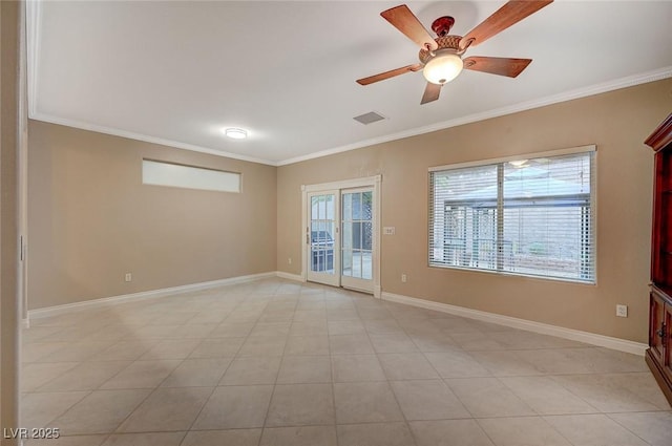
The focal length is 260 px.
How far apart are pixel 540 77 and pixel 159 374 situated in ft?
14.4

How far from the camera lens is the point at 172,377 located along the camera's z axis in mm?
2166

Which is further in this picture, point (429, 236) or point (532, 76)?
point (429, 236)

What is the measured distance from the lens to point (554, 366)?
2332 millimetres

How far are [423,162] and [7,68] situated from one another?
3953 mm

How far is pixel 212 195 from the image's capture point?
5.14 meters

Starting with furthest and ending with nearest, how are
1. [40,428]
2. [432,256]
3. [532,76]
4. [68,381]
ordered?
1. [432,256]
2. [532,76]
3. [68,381]
4. [40,428]

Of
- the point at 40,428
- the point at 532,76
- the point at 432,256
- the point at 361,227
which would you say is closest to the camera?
the point at 40,428

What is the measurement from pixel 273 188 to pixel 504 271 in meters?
4.78

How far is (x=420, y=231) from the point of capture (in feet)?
13.1

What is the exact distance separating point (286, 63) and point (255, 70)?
1.06 feet

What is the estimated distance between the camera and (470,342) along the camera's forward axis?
9.20ft

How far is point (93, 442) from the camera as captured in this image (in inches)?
59.9

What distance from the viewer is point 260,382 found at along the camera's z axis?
210 centimetres

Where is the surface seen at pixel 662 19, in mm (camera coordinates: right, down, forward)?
(2251, -1406, 1826)

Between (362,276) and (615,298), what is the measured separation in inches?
125

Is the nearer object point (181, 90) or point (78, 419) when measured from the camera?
point (78, 419)

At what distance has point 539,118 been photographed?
306 cm

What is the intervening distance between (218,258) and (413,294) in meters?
3.69

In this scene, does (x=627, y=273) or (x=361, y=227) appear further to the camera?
(x=361, y=227)

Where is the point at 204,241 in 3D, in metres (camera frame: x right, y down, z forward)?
(-2.50, 0.36, 5.01)

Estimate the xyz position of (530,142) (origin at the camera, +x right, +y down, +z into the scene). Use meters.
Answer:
(2.29, -0.95, 3.11)

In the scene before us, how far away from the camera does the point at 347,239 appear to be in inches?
200
